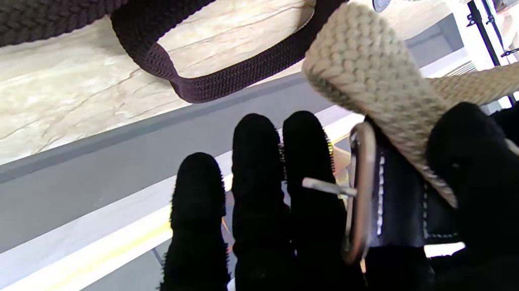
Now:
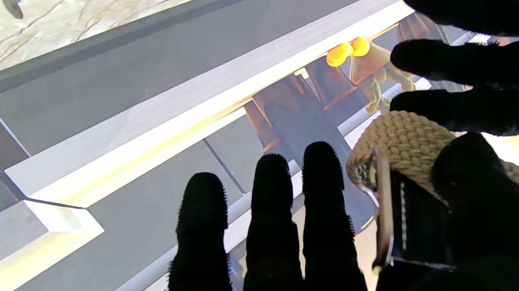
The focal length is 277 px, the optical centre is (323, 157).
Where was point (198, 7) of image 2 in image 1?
[168, 119]
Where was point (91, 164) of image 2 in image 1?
[20, 281]
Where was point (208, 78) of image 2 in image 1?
[168, 185]
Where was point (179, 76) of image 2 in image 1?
[138, 183]
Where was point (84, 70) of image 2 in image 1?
[38, 180]
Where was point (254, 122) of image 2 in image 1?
hidden
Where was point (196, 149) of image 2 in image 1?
[144, 259]
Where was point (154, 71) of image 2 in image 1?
[113, 179]
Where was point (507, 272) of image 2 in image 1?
on the gripper
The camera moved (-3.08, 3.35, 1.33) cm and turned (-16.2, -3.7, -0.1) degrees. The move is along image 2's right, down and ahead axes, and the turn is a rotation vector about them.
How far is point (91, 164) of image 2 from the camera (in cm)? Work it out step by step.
Match in image 1: (20, 281)
Lens distortion: too large to triangulate
Estimated depth ≈ 29.0 cm
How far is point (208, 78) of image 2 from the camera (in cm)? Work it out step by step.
Match in image 1: (168, 185)
Lens distortion: small
With the camera's turn undone = (168, 185) rotated by (16.2, 3.7, 0.1) degrees = (189, 106)
Disparity in y = 106 − 78 = 28 px
Pixels from centre = 106 − 157 = -51 px
Depth = (focal length × move down − pixels from centre × move ahead) / disparity = (277 × 3.35 − (-51) × 1.33) / 28 = (927.95 − (-67.83)) / 28 = 995.78 / 28 = 35.6 cm
